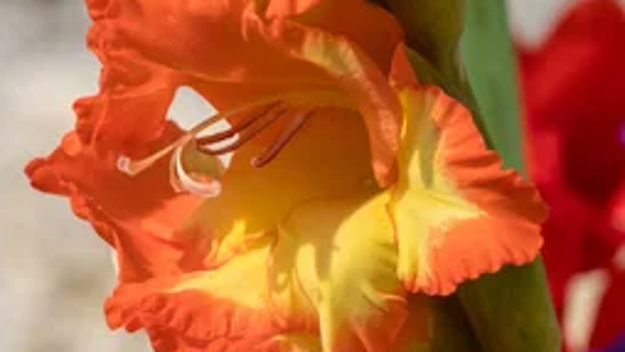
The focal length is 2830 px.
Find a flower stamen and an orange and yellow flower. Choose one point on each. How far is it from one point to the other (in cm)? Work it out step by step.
Flower stamen: at (220, 146), depth ≈ 58.7 cm
Orange and yellow flower: at (286, 193), depth ≈ 59.1 cm
Offset across the image ≈ 1.7 cm
Depth offset = 59.1 − 58.7 = 0.4 cm
Distance = √(offset across the image² + depth offset²) = √(1.7² + 0.4²) = 1.7 cm
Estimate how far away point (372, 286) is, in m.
0.56
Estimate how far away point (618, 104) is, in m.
0.86
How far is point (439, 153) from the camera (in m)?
0.55
